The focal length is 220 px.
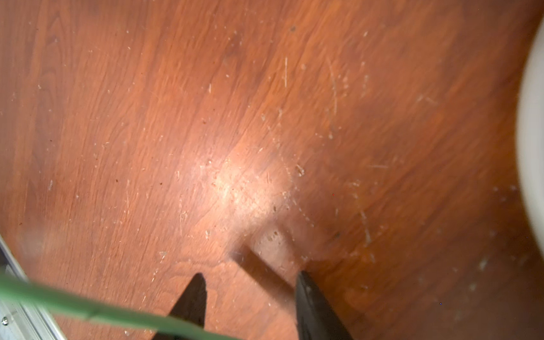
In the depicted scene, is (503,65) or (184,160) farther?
(184,160)

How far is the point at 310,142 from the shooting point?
0.089 meters

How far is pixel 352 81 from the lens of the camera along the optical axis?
0.264 feet

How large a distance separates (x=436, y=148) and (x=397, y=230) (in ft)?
0.096

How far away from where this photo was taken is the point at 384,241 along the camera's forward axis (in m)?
0.086

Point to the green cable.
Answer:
[55, 298]

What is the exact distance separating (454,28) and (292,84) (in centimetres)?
5.1

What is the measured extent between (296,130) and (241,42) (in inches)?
1.72

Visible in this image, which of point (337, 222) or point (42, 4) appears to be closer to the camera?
point (337, 222)

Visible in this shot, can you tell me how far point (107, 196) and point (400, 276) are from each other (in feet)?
0.562

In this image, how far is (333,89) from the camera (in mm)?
83

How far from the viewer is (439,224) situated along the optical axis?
79 millimetres

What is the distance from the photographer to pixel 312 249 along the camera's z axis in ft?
0.314

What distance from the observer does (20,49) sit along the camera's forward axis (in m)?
0.153

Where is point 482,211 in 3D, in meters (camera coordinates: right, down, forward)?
(0.065, 0.012, 0.075)

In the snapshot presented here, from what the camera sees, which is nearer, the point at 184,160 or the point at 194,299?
the point at 194,299

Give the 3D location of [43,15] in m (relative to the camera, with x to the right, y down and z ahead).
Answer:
(-0.167, -0.106, 0.136)

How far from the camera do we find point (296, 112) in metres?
0.089
